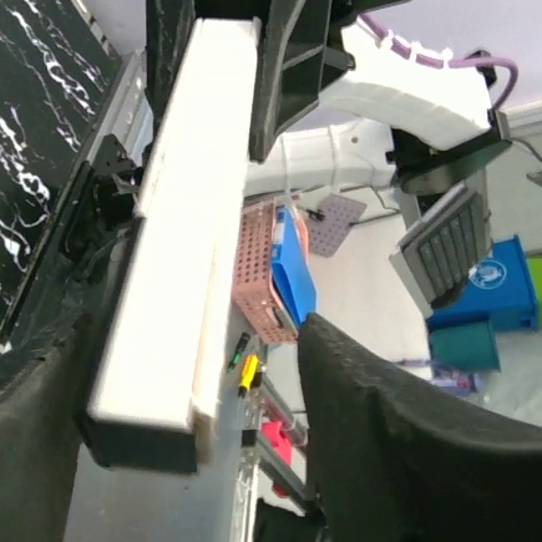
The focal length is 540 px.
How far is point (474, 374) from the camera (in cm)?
262.8
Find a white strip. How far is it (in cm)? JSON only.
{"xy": [151, 386], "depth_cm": 9.5}
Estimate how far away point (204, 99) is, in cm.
15.4
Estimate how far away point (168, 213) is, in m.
0.121
